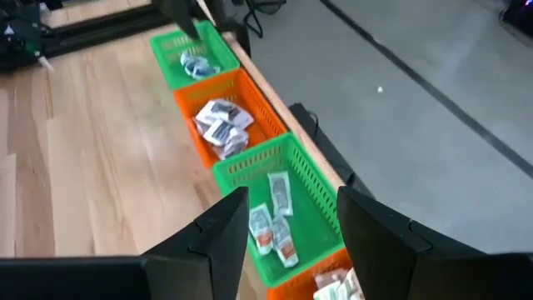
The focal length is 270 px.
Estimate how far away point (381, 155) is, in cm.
139.8
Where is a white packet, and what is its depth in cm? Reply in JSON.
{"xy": [278, 178], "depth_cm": 36.8}
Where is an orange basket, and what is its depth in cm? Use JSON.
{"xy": [231, 87], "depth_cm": 43.7}
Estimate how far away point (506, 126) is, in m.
1.501
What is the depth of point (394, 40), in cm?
195.7
